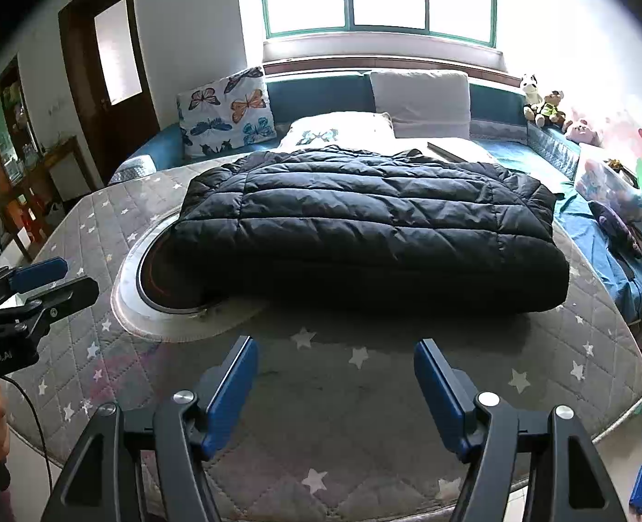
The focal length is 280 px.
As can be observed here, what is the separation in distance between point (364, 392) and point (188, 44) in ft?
7.155

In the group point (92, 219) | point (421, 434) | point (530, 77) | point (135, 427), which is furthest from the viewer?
point (530, 77)

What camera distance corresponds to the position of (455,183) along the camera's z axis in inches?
11.18

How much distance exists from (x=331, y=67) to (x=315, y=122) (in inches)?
26.02

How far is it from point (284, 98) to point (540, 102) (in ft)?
5.681

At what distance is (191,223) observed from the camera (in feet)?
0.921

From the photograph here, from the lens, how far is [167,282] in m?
0.349

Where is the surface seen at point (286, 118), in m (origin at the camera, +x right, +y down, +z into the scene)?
(-0.227, -0.894, 1.613)

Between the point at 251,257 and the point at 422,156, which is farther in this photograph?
the point at 422,156

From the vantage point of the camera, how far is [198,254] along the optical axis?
26.9cm

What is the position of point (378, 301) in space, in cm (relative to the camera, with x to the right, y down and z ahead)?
(5.3, 3.7, 25.1)

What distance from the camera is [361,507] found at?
6.01 inches

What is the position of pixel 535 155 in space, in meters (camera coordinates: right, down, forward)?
(1.324, -0.666, 1.284)

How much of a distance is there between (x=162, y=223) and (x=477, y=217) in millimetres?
489

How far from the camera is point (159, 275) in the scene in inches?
14.22

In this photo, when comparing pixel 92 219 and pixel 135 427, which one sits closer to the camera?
pixel 135 427

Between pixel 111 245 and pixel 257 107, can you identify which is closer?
pixel 111 245

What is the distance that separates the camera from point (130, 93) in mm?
1676

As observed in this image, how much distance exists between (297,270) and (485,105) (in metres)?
1.869

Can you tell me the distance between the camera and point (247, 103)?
59.66 inches

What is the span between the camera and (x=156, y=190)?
561 mm

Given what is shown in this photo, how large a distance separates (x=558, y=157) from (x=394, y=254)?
5.551ft

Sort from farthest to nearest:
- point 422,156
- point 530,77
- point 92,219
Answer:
point 530,77, point 92,219, point 422,156
